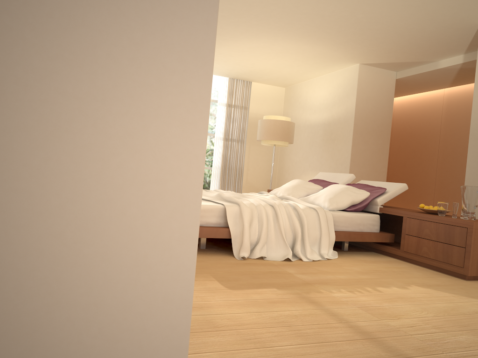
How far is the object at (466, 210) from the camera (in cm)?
401.0
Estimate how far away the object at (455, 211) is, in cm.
407.6
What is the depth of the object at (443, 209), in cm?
422.2
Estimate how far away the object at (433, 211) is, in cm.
447.4
